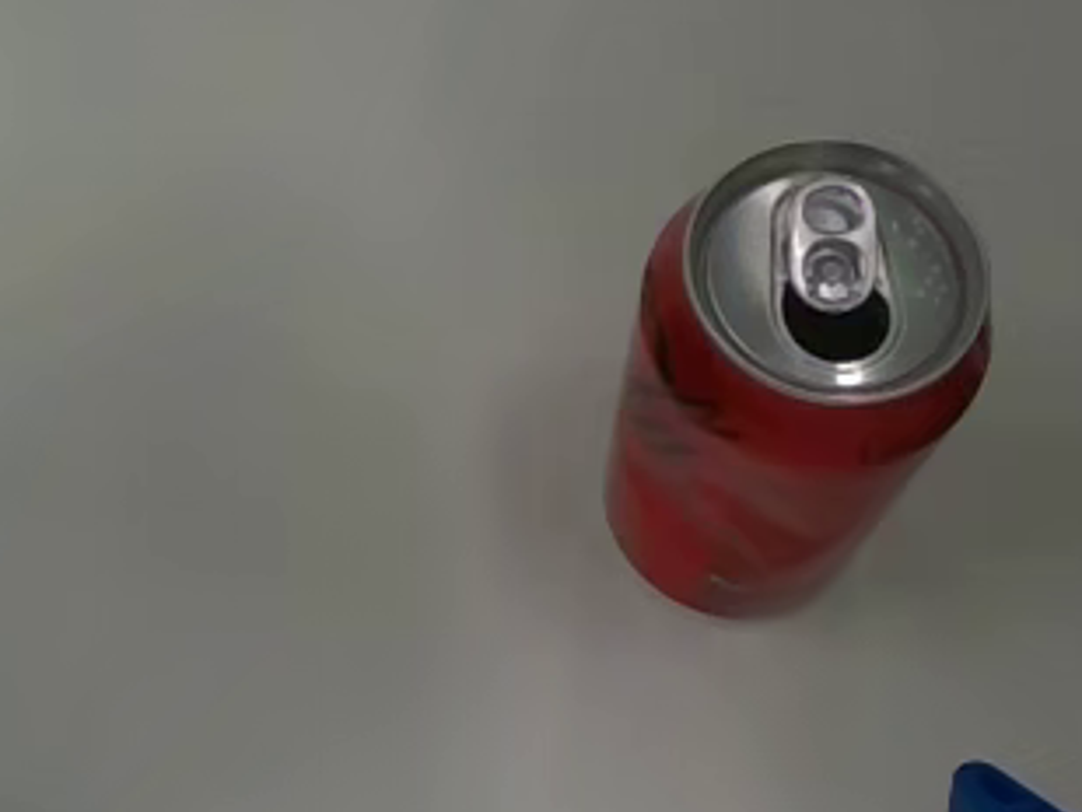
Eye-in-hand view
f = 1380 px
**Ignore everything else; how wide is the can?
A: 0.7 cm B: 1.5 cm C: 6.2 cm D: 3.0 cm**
C

